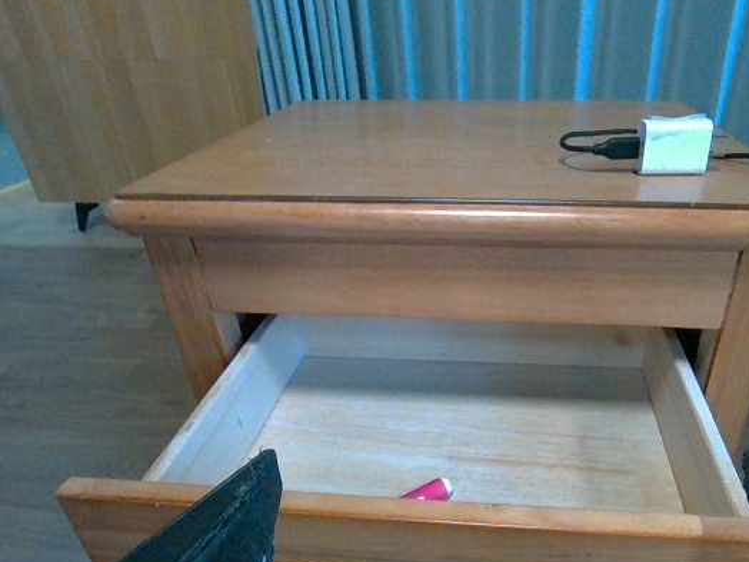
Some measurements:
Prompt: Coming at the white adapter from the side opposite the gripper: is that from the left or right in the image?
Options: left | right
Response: right

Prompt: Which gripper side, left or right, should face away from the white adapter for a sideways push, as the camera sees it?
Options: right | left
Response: left

